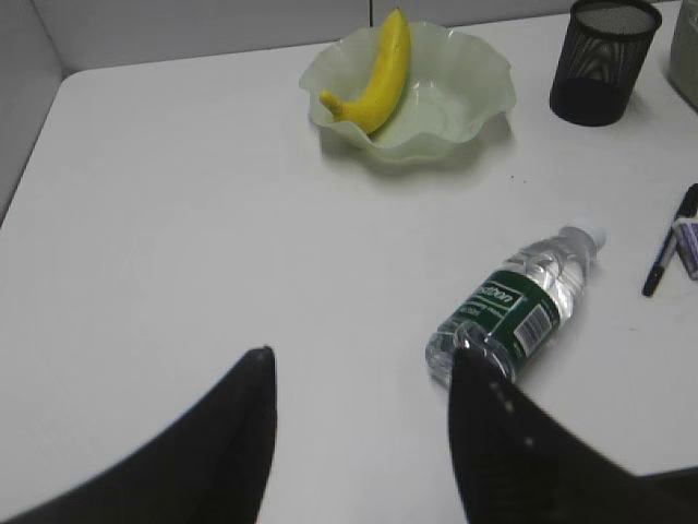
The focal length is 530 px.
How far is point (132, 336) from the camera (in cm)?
41.9
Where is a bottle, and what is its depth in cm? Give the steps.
Location: (524, 306)
Opposite edges: (489, 276), (551, 339)
Apparent size = sqrt((551 - 489)**2 + (339 - 276)**2) = 88 px
Real size ~ 5.8 cm
Distance from the camera = focal length * real size / apparent size = 530 * 5.8 / 88 = 34.9 cm
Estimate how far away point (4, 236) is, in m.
0.498
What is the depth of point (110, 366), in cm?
40.3
